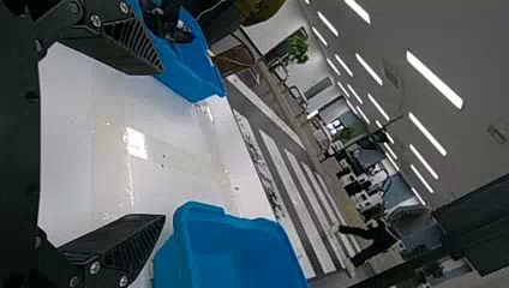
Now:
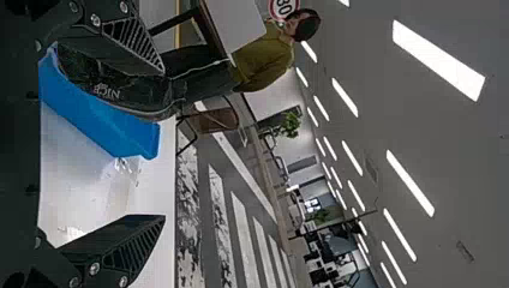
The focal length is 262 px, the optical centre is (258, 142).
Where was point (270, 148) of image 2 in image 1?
[282, 79]
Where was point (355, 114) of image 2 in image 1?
[367, 20]
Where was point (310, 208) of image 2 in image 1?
[333, 129]
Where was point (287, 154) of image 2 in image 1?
[301, 81]
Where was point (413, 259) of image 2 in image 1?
[444, 155]
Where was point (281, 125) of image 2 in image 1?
[289, 52]
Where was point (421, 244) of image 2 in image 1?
[451, 138]
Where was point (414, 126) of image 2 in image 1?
[435, 17]
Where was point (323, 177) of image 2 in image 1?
[341, 96]
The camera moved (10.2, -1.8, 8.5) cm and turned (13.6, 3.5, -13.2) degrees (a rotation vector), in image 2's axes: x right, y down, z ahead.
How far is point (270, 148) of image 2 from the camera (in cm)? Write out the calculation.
In image 1: (282, 79)
Lens distortion: small
Without the rotation = (282, 79) rotated by (-13.6, -3.5, 13.2) degrees = (272, 147)
Disparity in x = 272 - 270 = 2 px, too small to triangulate
Depth by eye ≈ 859.5 cm
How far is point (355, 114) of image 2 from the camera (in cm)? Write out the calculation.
In image 1: (367, 20)
Lens distortion: small
Without the rotation = (367, 20) rotated by (-13.6, -3.5, 13.2) degrees = (358, 114)
Disparity in x = 358 - 355 = 3 px, too small to triangulate
Depth by eye ≈ 568.1 cm
